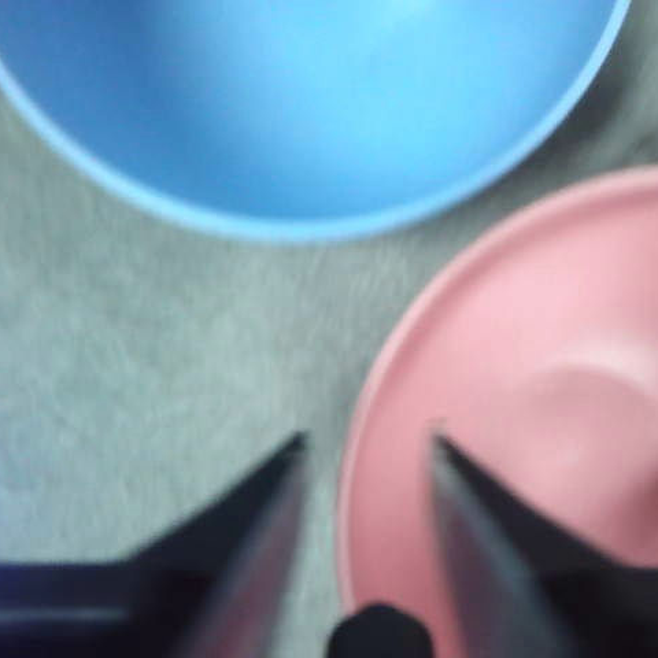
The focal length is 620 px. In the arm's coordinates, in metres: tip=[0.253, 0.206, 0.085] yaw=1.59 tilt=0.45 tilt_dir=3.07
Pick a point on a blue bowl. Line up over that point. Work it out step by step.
Blue bowl: at (284, 119)
Going straight down, the gripper lands at: (370, 462)
Gap right in the picture ≈ -0.025 m
Gap up in the picture ≈ 0.096 m
Picture right, in the arm's axes = (cos(yaw), sin(yaw)) = (cos(1.59), sin(1.59)) = (-0.019, 1.000)
Picture up, in the arm's axes = (-sin(yaw), cos(yaw)) = (-1.000, -0.019)
Move = gap right * picture right + gap up * picture up = -0.025 * (-0.019, 1.000) + 0.096 * (-1.000, -0.019) = (-0.096, -0.027) m
Goal = tip + move = (0.253, 0.206) + (-0.096, -0.027) = (0.157, 0.179) m
Distance to move = sqrt((-0.096)^2 + (-0.027)^2) = 0.100 m
Lined up before moving (within 0.02 m)? 0.100 >= 0.02, so no
